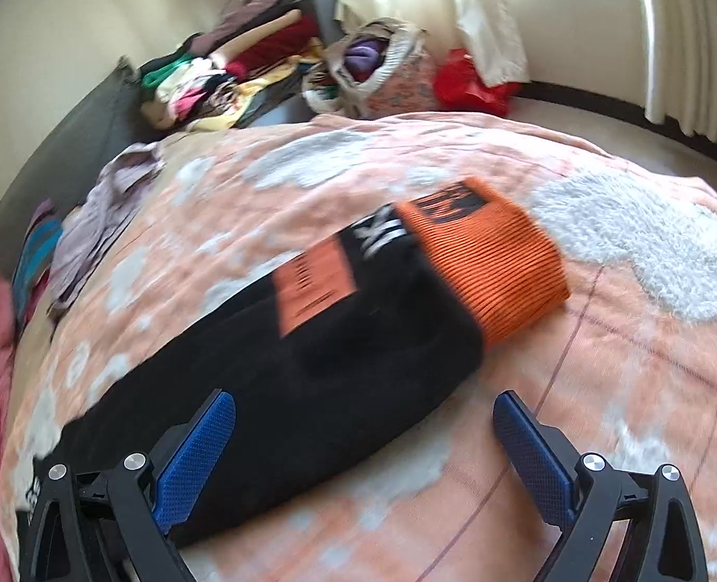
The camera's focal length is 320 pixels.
Prompt: which is nearer, the ribbed orange cuff seen at (492, 260) or pixel (182, 481)
1) the ribbed orange cuff seen at (492, 260) 2) pixel (182, 481)
Response: 2

Prompt: which is nearer, pixel (372, 111) or pixel (584, 443)
1) pixel (372, 111) 2) pixel (584, 443)
Response: 2

Prompt: which is nearer, pixel (513, 504) or pixel (106, 328)
1) pixel (513, 504) 2) pixel (106, 328)
Response: 1

Prompt: For this image, determine the depth of pixel (601, 279).
1) 101.8 cm 2) 48.0 cm 3) 10.7 cm 4) 22.6 cm
Response: 3

Prompt: Range to pixel (294, 480)?
1) 5.8 cm 2) 10.1 cm
Response: 2

